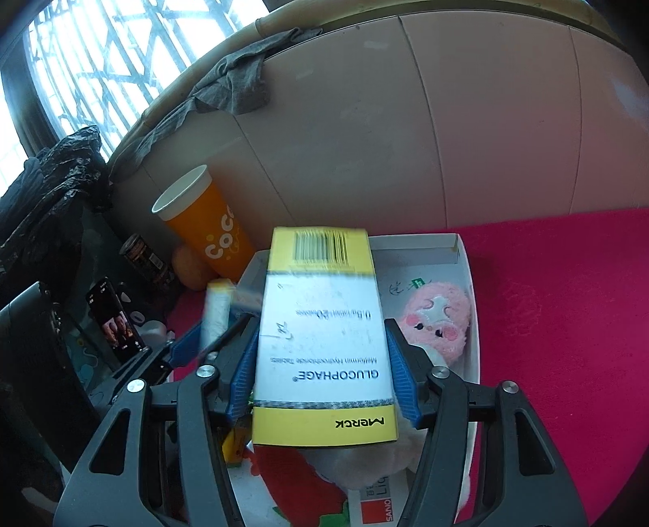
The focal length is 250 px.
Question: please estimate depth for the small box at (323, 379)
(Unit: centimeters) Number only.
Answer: 8.9

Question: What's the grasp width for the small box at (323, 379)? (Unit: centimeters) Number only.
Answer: 5.3

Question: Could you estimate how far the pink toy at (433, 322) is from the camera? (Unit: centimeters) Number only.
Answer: 17.0

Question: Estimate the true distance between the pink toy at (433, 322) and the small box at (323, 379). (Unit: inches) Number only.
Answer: 4.5

